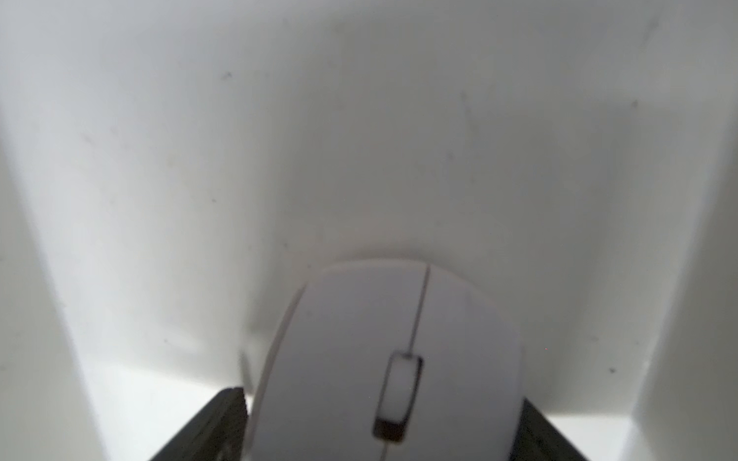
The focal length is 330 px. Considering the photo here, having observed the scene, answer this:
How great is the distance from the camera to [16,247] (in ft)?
0.282

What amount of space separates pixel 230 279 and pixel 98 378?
0.189 feet

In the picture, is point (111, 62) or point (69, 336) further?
point (69, 336)

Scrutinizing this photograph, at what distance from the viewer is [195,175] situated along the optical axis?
0.077 m

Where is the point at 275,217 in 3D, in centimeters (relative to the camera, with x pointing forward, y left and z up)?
(7.9, 2.2, 0.3)

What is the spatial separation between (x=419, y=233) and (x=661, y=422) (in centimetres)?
7.7

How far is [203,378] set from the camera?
9.9 centimetres

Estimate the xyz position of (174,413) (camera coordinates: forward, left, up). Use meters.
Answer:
(0.106, 0.060, -0.053)

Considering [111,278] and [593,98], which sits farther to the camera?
[111,278]

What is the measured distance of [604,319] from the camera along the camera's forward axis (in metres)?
0.079

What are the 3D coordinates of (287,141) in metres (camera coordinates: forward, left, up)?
(0.072, 0.018, 0.018)

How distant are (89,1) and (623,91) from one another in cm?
10.6

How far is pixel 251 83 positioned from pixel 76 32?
0.037 m

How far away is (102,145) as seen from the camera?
0.077 meters

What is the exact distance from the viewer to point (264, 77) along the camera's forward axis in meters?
0.068

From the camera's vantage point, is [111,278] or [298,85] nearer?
[298,85]

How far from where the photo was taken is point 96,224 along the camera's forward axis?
0.277 feet

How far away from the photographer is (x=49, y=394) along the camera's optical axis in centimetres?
9.8

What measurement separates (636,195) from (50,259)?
0.143 meters

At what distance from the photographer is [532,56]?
0.061 metres
